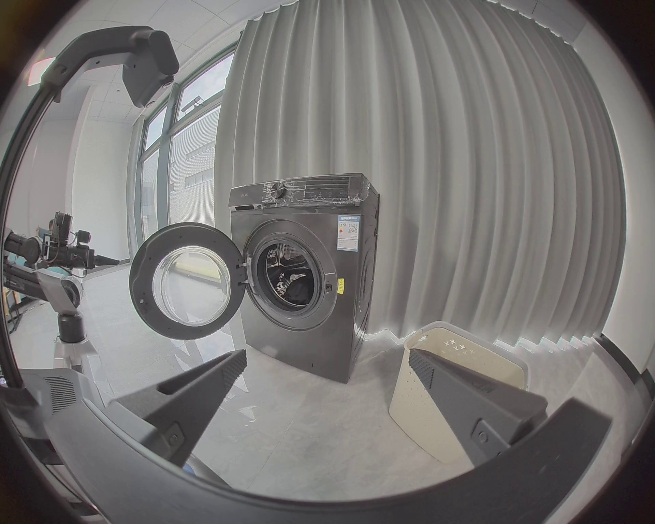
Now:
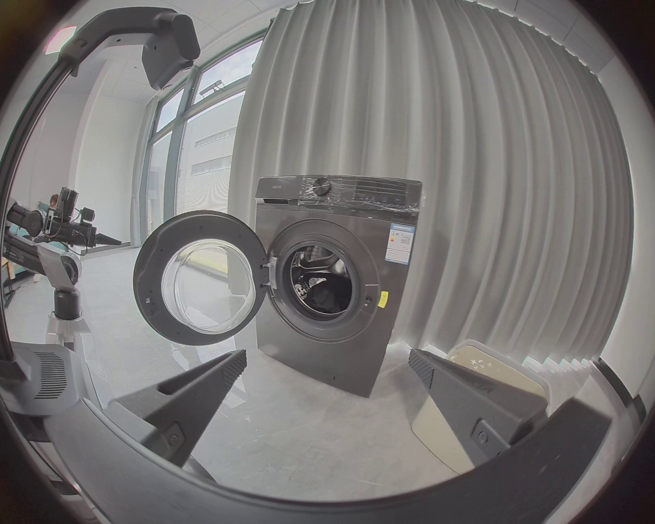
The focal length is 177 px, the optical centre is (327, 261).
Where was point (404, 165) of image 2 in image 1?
[369, 160]
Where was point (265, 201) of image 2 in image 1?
[236, 208]
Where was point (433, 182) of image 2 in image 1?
[398, 173]
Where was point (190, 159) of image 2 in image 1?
[181, 172]
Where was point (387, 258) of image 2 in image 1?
[339, 247]
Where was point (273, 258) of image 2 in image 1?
[248, 258]
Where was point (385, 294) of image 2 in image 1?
[341, 281]
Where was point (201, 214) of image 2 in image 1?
[181, 225]
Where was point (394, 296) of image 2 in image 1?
[348, 282]
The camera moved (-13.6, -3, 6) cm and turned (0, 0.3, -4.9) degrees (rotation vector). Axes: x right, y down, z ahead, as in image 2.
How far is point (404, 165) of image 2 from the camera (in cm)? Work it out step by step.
In image 1: (369, 160)
Lens distortion: too large to triangulate
Depth by eye ≈ 83.6 cm
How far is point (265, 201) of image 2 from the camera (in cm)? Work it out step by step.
In image 1: (236, 208)
Lens distortion: too large to triangulate
Depth by eye ≈ 63.3 cm
